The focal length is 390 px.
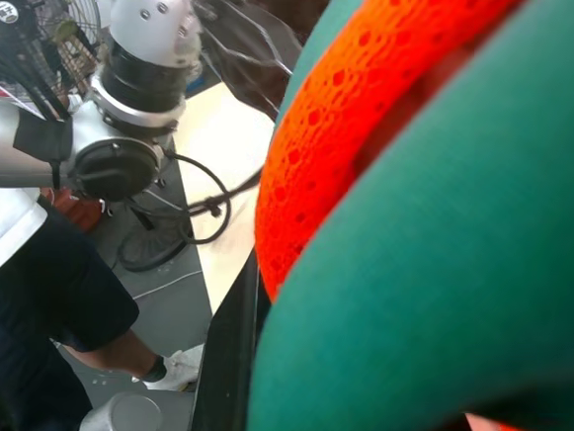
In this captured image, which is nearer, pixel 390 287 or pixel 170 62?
pixel 390 287

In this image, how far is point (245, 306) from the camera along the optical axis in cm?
6.7

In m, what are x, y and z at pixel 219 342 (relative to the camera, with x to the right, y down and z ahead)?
(-0.011, 0.021, 0.066)

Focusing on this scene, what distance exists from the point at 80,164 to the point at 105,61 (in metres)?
0.074

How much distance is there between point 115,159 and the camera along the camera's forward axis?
26.6cm

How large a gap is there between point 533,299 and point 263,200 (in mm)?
40

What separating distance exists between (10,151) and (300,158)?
0.909 feet

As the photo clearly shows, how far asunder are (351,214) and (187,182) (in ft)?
1.475

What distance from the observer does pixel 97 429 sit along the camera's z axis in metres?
0.428

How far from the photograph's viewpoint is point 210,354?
0.065m

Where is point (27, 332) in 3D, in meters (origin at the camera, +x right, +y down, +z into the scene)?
(-0.424, 0.191, 0.624)

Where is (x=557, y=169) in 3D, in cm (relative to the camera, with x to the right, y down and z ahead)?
(3.2, -0.5, 4.6)

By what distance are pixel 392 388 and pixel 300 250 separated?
24 millimetres

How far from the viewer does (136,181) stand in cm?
28.3

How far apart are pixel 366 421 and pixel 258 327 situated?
0.022 meters

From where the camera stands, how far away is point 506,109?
0.157 feet

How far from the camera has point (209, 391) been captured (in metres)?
0.061

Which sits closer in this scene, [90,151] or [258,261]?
[258,261]

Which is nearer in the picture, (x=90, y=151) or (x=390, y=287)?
(x=390, y=287)

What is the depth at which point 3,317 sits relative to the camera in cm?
59.1

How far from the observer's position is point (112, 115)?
10.01 inches
